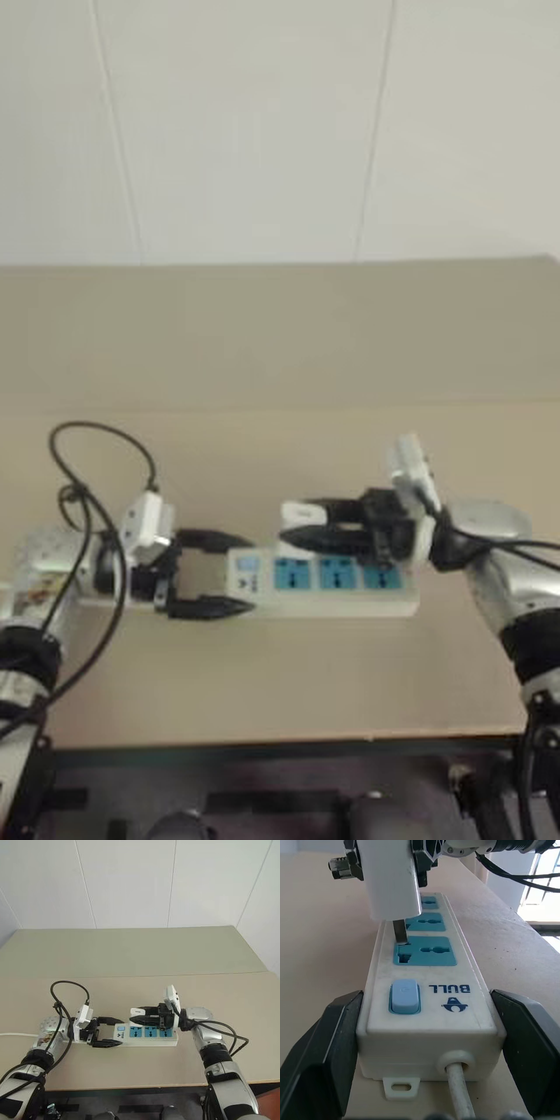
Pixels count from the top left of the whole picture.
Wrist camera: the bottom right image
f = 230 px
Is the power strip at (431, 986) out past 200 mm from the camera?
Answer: no
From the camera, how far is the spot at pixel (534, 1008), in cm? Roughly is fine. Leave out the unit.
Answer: 8
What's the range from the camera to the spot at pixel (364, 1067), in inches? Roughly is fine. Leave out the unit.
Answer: 4
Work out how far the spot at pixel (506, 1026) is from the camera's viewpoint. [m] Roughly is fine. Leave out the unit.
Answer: 0.09
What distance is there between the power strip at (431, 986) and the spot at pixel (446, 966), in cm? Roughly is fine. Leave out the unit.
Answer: 2
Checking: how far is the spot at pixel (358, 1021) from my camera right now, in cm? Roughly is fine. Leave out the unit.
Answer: 9
